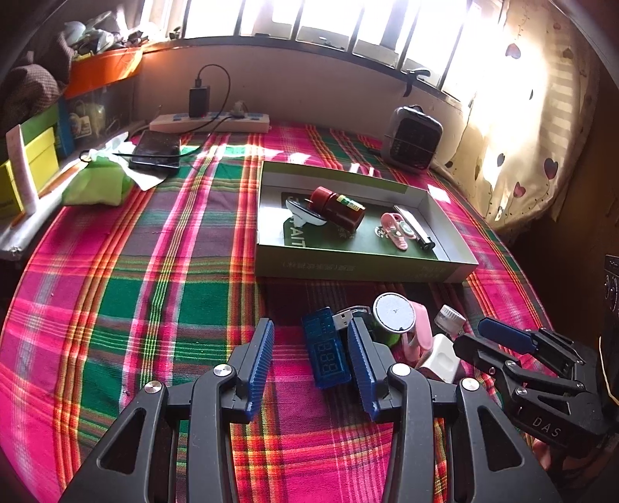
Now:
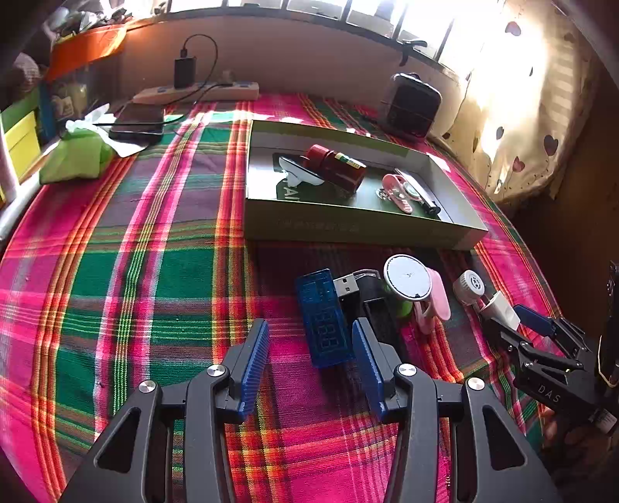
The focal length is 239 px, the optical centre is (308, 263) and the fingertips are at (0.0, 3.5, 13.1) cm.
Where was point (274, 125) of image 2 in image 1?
[282, 166]
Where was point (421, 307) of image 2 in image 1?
[407, 338]
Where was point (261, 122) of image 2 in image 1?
[270, 163]
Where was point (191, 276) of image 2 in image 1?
[209, 306]
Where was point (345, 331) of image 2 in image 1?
[343, 358]
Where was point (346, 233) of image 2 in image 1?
[344, 272]
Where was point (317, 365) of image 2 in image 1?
[319, 386]
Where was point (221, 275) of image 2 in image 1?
[235, 307]
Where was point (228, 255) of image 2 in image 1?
[241, 289]
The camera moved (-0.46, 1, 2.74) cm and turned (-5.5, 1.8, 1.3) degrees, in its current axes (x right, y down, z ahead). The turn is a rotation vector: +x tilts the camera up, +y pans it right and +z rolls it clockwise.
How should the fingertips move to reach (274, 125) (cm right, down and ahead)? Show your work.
Same point in image 1: (282, 166)
Lens distortion: too large to triangulate
Depth ≈ 22.9 cm
Right of the camera ≈ -3.8 cm
Down from the camera ≈ -15.1 cm
Offset = (right, down, depth) - fingertips = (-3.8, -15.1, 22.9) - (0.0, 3.5, 13.1) = (-3.8, -18.6, 9.8) cm
Would the fingertips close on that exact spot? no
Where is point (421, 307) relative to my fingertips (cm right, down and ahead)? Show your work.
Same point in image 1: (407, 338)
Lens distortion: large, but it mostly cancels out here
Without the rotation = (407, 338) rotated by (5.5, -1.8, -1.3) degrees = (397, 311)
Parallax in x = 397 - 421 = -24 px
Pixels from centre = 397 - 308 = 89 px
Depth = (focal length × move right - pixels from centre × move ahead) / parallax = (239 × (-0.46) - 89 × 2.74) / (-24) = (-109.94 - 243.86) / (-24) = -353.8 / (-24) = 14.7 cm
Right of the camera ≈ 7.6 cm
Down from the camera ≈ 3.1 cm
Offset = (right, down, depth) - fingertips = (7.6, 3.1, 14.7) - (0.0, 3.5, 13.1) = (7.6, -0.4, 1.6) cm
Would the fingertips close on that exact spot? no
